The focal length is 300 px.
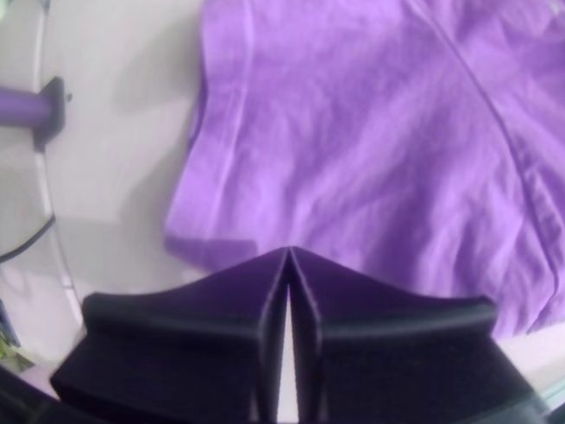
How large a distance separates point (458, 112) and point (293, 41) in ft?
0.258

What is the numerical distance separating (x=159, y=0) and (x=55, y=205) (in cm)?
16.8

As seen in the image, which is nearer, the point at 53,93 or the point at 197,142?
the point at 197,142

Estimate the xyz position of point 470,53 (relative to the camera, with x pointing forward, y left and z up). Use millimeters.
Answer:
(99, -85, 69)

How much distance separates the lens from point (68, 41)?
161mm

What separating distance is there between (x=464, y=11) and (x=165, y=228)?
0.186 m

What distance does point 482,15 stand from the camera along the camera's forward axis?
0.302ft

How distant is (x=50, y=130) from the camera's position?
168 millimetres

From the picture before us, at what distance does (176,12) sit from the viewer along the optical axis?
0.132m

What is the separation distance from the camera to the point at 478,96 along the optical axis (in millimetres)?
103

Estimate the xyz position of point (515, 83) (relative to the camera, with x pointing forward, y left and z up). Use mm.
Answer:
(95, -107, 55)

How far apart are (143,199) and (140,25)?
107mm

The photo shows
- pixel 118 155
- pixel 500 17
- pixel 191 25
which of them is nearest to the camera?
pixel 500 17

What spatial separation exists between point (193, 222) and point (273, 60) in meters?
0.082

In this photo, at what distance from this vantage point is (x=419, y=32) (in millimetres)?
104

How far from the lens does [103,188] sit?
162 millimetres

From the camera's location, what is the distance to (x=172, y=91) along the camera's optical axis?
13.9 centimetres

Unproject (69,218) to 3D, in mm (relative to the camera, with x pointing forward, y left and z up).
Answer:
(178, 157, -10)

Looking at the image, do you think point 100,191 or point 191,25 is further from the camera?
point 100,191

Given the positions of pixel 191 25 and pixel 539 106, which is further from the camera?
pixel 191 25

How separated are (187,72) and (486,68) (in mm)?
148

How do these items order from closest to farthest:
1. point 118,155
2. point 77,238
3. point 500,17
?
point 500,17, point 118,155, point 77,238

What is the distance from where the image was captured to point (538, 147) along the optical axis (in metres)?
0.096
